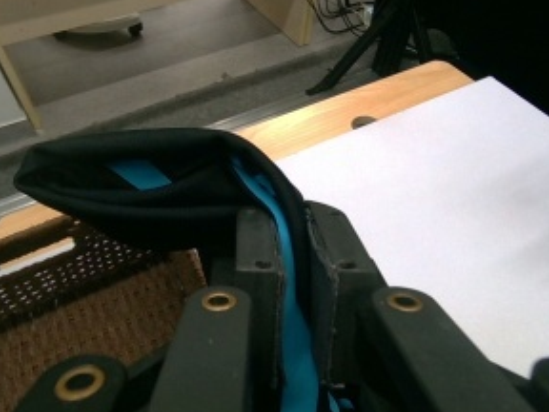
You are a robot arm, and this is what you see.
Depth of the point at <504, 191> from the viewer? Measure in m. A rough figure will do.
0.57 meters
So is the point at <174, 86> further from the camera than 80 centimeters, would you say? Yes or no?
yes
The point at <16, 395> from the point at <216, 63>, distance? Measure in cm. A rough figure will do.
160 centimeters
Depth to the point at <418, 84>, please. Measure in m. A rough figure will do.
0.74 meters
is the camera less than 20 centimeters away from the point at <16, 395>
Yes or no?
no
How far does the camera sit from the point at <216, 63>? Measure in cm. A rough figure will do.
175 centimeters
